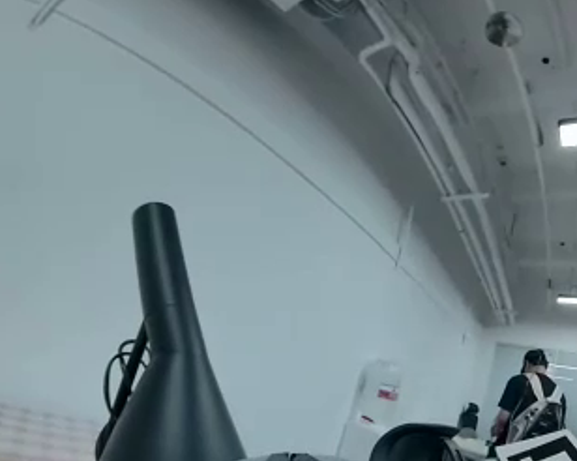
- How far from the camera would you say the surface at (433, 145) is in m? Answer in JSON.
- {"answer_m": 1.92}
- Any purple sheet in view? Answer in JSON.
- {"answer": false}
